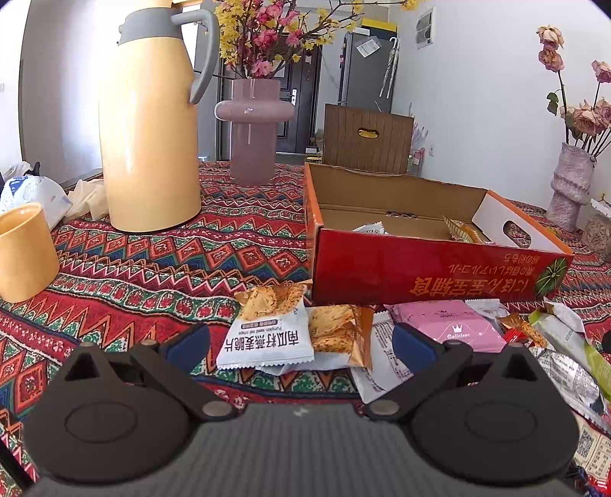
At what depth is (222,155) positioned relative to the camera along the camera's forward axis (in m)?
3.421

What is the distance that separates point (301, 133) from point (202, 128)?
2.142m

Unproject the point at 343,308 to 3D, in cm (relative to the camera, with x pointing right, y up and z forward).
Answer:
(2.9, -3.7, 19.5)

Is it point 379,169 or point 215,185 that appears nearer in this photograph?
point 215,185

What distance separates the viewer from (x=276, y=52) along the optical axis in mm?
415

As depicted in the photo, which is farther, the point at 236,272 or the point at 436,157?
the point at 436,157

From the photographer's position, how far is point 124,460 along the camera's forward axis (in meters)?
0.036

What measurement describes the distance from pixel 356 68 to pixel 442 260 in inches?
120.78

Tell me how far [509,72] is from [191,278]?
4.900ft

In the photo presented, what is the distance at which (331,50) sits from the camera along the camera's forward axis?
363.2cm

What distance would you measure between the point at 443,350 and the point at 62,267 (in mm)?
360

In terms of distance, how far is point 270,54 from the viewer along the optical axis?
1.318 feet

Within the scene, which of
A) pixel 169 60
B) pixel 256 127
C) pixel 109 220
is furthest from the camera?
pixel 256 127

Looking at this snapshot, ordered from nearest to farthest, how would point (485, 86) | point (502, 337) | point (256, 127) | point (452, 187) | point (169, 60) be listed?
point (502, 337), point (169, 60), point (452, 187), point (256, 127), point (485, 86)

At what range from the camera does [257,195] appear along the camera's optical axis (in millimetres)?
455

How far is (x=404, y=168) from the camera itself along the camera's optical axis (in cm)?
117.5

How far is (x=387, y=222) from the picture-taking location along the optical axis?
1.347 ft

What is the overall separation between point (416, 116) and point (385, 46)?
43.36 inches

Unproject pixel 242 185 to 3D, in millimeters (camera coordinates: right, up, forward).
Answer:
(-110, 130, 514)

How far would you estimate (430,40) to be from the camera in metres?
1.561

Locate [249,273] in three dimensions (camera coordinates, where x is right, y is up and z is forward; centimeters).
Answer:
(-5.0, -1.8, 27.0)

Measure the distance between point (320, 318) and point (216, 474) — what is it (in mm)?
159

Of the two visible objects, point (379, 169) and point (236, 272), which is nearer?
point (236, 272)
